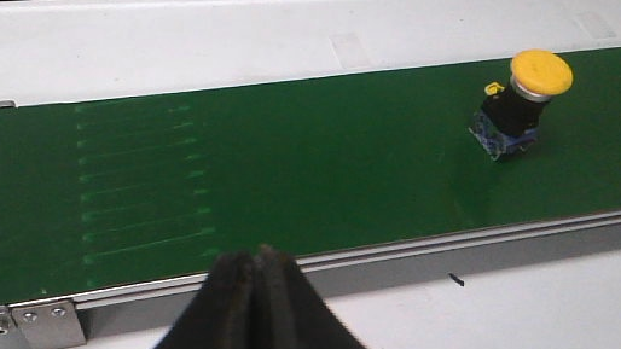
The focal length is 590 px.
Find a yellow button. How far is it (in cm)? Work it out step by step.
Position in the image: (539, 69)
Edge pixels: (512, 72), (572, 72)
Size in the image = 572 - 512 = 60 px
Actual size ~ 3.7 cm
Depth = focal length * actual size / size in the image = 590 * 3.7 / 60 = 36.4 cm
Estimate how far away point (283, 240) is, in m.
0.368
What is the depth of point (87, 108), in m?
0.420
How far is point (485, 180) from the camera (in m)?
0.408
